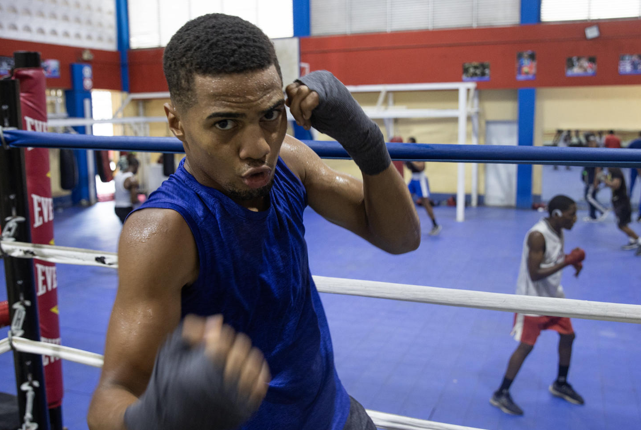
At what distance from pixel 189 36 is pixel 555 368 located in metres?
3.64

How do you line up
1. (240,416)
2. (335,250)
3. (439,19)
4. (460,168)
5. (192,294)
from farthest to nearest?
1. (439,19)
2. (460,168)
3. (335,250)
4. (192,294)
5. (240,416)

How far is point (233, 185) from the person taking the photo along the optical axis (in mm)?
937

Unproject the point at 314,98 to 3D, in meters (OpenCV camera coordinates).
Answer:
(-0.01, -0.20, 0.98)

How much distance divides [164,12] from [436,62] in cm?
618

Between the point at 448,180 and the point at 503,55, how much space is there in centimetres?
258

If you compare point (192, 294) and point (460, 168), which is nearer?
point (192, 294)

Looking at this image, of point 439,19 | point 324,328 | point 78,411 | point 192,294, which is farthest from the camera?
point 439,19

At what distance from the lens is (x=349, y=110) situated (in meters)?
1.02

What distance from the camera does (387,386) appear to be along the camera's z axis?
3.56 m

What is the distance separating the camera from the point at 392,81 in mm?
11152

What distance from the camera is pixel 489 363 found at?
12.7ft

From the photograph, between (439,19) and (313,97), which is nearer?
(313,97)

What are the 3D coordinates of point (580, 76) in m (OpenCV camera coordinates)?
(4.64, -2.48, 10.01)

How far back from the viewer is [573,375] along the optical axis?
3663 mm

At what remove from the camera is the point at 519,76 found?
34.0ft

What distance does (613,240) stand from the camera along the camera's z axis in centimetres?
767

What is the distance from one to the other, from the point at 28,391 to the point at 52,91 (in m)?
11.1

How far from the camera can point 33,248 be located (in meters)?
1.71

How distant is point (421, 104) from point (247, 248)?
10.5 metres

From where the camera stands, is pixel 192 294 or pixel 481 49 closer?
pixel 192 294

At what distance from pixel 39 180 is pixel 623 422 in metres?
3.13

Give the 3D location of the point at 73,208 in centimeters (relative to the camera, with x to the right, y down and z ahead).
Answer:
(-493, -13, 1162)
